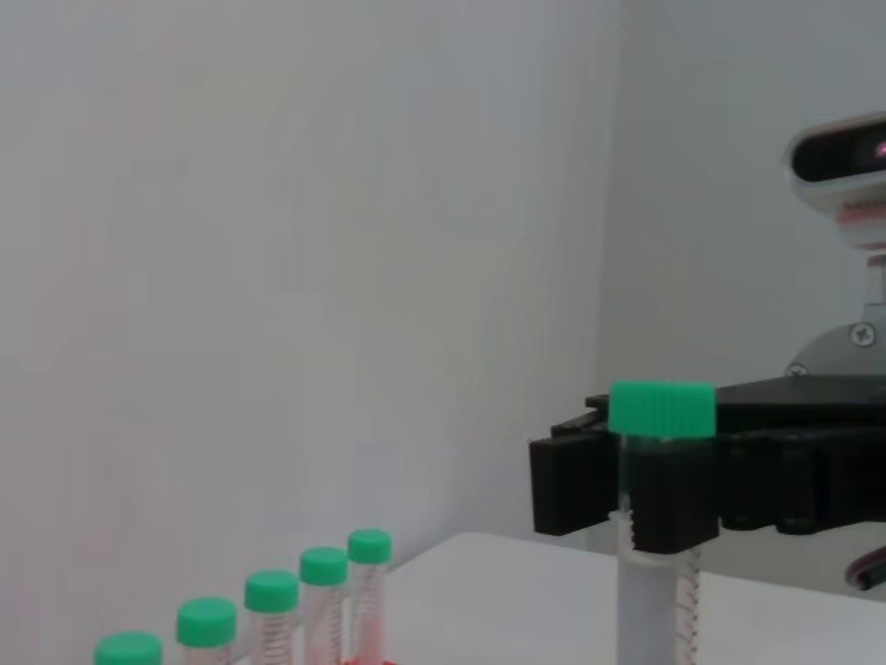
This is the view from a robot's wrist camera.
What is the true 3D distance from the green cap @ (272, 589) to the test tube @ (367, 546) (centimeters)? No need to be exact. 8
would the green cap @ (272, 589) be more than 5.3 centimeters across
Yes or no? No.
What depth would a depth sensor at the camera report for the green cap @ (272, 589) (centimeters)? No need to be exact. 36
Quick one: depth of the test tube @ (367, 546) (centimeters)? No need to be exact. 43
